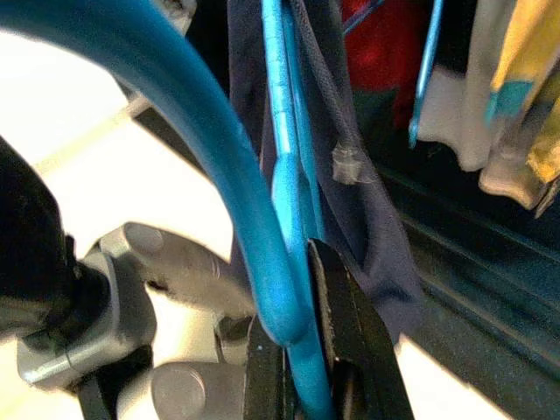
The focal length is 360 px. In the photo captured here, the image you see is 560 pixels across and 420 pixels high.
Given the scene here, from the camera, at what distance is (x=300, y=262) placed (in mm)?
74

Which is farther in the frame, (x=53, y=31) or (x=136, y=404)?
(x=136, y=404)

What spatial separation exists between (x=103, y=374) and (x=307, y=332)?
36.3cm

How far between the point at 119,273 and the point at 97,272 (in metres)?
0.025

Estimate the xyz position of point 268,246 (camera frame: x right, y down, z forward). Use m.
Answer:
(-0.002, 0.008, 0.061)

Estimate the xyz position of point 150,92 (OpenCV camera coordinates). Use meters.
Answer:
(-0.022, -0.019, 0.060)

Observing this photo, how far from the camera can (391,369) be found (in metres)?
0.064

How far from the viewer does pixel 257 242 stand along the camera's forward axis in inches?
2.43

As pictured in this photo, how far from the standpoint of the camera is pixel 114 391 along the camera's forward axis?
0.343 meters

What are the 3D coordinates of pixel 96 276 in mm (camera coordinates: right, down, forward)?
(-190, 78, 363)

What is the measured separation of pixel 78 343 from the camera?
325mm

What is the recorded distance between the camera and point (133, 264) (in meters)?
0.432

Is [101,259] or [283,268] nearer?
[283,268]

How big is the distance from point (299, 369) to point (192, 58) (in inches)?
2.41

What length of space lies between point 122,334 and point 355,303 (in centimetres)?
32.9

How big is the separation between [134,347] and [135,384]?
1.37 inches

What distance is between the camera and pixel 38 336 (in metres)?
0.323

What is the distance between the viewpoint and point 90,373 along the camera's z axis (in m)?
0.337

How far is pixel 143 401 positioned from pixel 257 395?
0.332m

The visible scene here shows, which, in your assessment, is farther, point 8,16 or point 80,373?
point 80,373

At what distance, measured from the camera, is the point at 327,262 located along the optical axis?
81 millimetres
